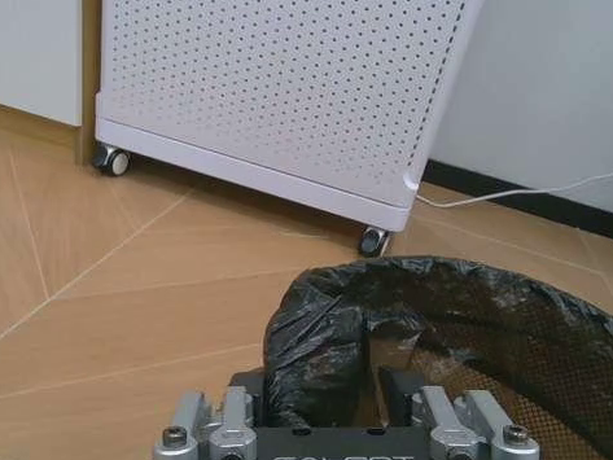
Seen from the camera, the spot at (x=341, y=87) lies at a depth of 75.9 cm.
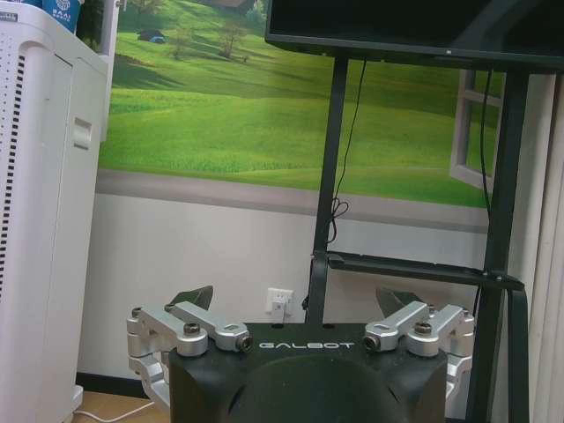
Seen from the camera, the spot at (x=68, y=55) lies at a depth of 78.2 cm.
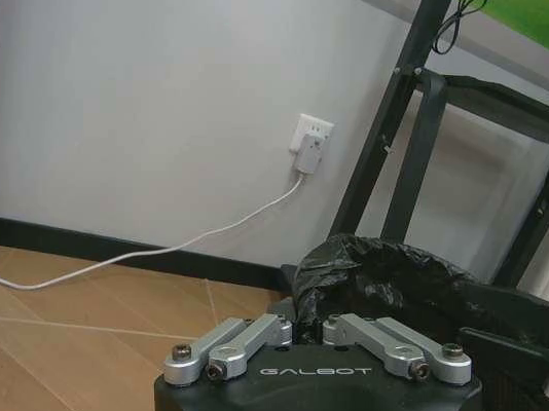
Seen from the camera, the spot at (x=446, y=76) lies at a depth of 71.3 cm.
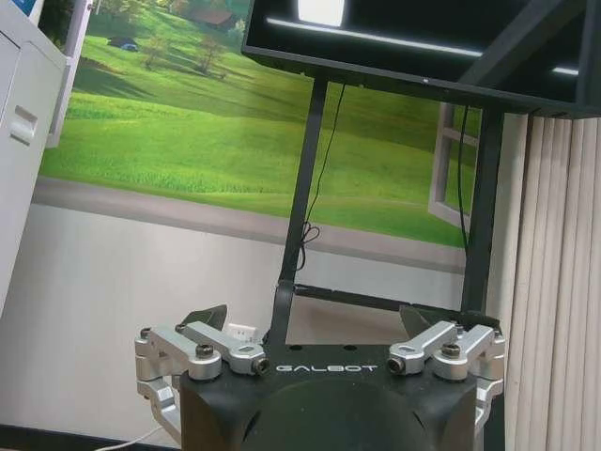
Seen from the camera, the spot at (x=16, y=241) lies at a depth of 86.2 cm.
